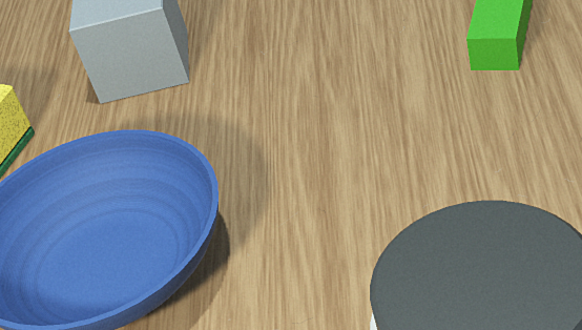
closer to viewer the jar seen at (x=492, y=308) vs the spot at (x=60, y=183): The jar seen at (x=492, y=308)
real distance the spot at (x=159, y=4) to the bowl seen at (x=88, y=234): 14.6 cm
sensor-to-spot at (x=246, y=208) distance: 56.0 cm
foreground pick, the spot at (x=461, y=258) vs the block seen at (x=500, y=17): The spot at (x=461, y=258)
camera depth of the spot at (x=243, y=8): 70.5 cm
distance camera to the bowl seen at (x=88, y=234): 56.6 cm
